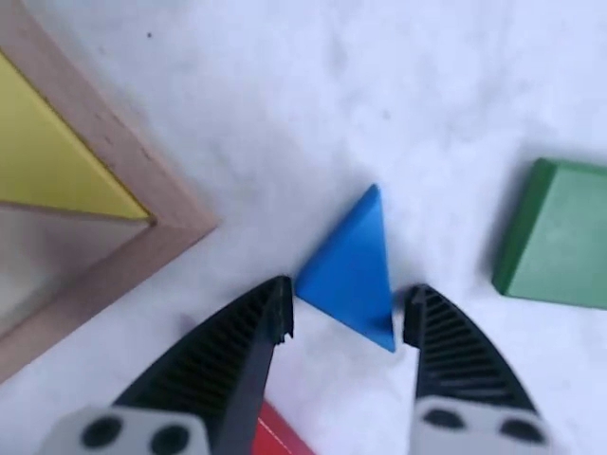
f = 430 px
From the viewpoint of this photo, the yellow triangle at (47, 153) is 9.8 cm away.
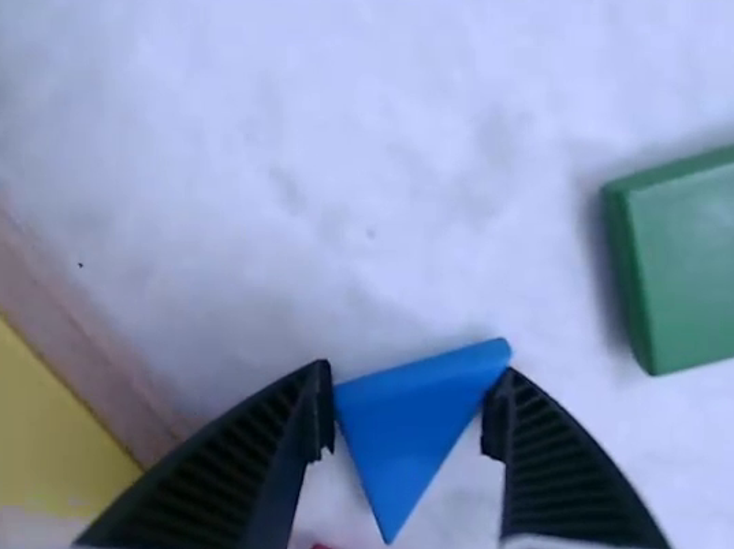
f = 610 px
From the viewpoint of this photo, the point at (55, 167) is 11.4 cm away.
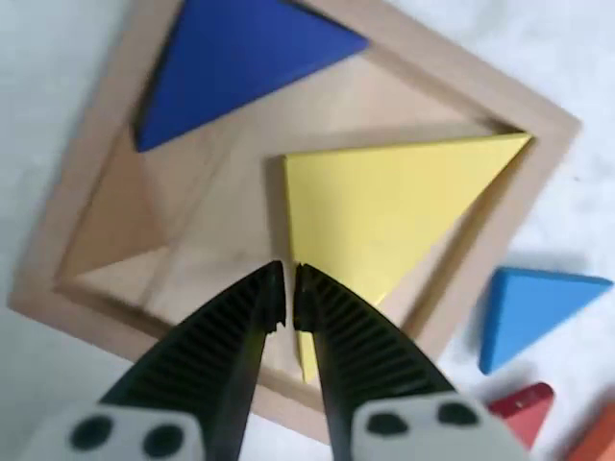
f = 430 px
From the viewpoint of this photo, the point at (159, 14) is 11.4 cm away.
